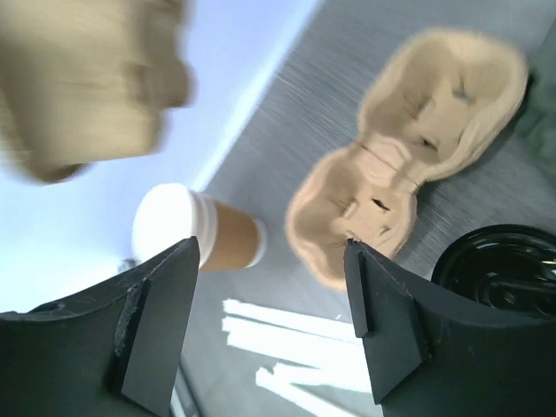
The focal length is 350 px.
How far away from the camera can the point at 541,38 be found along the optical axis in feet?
0.853

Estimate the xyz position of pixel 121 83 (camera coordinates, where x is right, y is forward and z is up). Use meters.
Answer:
(-0.060, 0.131, 0.047)

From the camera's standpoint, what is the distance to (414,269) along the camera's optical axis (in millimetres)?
289

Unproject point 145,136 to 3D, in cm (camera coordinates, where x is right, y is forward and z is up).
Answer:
(-5.5, 14.5, 3.0)

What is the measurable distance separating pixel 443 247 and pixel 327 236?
10.0cm

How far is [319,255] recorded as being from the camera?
0.302 m

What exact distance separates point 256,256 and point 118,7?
1.014ft

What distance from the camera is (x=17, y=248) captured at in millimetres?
497

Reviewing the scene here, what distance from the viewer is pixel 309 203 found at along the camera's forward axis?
0.317 meters

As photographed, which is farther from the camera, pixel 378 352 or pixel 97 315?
pixel 378 352

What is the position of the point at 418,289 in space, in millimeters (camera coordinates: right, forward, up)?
(37, 91, -21)

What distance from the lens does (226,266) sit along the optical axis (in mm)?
375

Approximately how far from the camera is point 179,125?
507 mm

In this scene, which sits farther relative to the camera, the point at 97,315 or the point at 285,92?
the point at 285,92

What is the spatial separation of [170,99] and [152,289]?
0.281ft

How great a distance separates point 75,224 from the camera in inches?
20.50

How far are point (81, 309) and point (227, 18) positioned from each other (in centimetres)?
45.9

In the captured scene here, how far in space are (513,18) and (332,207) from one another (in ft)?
0.693

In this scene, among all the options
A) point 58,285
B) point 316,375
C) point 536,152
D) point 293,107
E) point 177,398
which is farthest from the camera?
point 58,285

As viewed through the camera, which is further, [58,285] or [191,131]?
[58,285]

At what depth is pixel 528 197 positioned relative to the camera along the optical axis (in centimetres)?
24.7

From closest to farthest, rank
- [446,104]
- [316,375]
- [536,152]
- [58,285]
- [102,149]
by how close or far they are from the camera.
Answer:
[102,149] < [536,152] < [446,104] < [316,375] < [58,285]

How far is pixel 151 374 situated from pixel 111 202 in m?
0.487
